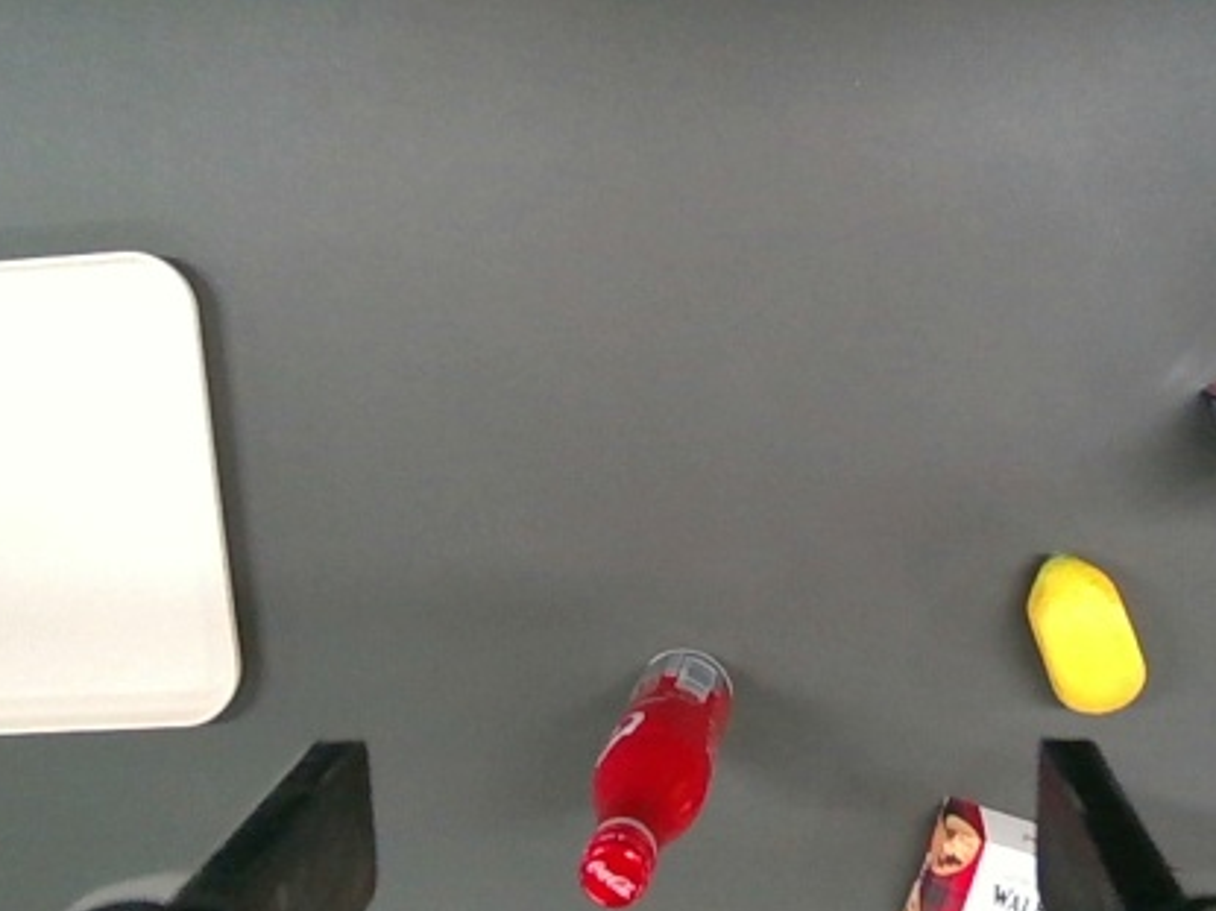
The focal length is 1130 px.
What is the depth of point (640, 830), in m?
0.459
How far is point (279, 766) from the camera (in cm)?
64.0
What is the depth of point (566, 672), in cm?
62.5
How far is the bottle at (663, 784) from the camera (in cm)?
50.1
